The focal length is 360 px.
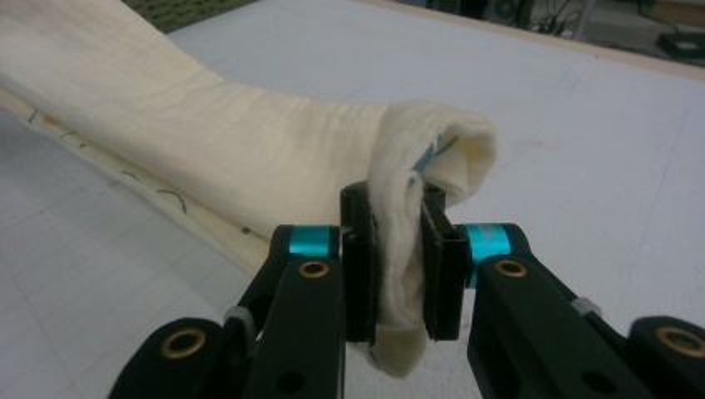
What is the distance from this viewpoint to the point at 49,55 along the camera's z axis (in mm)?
184

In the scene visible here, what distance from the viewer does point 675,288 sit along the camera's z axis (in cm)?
15.7

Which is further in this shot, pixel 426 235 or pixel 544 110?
pixel 544 110

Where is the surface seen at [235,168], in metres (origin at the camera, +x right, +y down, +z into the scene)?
(-0.052, -0.013, 0.161)

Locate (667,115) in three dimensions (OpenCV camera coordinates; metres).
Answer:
(0.216, -0.057, 0.245)

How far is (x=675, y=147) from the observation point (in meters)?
0.22

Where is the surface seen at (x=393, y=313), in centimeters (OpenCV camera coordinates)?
(0.9, 2.6, 8.3)

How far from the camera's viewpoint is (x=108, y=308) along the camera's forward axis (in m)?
0.16

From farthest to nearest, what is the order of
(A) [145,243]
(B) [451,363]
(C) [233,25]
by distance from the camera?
1. (C) [233,25]
2. (A) [145,243]
3. (B) [451,363]

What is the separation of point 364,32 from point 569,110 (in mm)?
215

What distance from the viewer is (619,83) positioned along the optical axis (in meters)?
0.28

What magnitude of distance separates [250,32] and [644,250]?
0.39m

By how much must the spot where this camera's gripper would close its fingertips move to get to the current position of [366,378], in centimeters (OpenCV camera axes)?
(-0.3, 6.2, 2.5)

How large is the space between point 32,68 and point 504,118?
0.28 meters

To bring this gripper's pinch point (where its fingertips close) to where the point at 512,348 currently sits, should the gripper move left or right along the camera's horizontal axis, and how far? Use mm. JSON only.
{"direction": "right", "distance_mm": 16}

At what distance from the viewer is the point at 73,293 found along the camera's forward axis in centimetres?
17.1

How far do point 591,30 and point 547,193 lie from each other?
2275 mm

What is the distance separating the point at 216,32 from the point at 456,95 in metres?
0.28

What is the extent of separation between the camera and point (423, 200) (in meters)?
0.09

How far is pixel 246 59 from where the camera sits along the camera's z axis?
0.34 meters

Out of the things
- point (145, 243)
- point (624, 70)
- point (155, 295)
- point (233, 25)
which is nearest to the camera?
point (155, 295)

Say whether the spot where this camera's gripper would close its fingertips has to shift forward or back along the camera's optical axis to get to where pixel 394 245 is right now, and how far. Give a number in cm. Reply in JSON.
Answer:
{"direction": "back", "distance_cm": 2.8}

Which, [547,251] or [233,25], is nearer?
[547,251]

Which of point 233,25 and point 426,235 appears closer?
point 426,235

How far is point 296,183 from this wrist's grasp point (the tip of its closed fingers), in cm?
5.4

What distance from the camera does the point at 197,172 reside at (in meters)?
0.16
